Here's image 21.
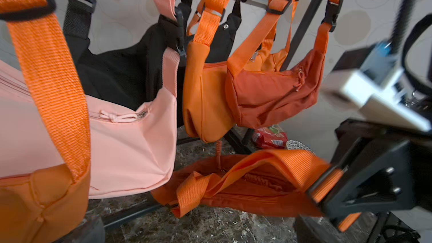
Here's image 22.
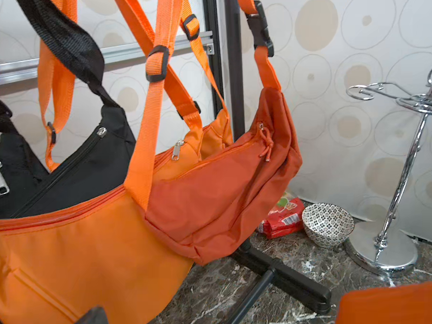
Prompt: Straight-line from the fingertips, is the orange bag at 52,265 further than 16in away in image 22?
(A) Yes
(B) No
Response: (B) No

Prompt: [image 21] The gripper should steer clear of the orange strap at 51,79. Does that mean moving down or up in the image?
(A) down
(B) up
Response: (A) down

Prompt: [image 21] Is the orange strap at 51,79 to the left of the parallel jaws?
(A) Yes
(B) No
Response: (A) Yes

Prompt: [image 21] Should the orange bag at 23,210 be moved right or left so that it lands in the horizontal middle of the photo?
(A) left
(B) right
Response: (B) right

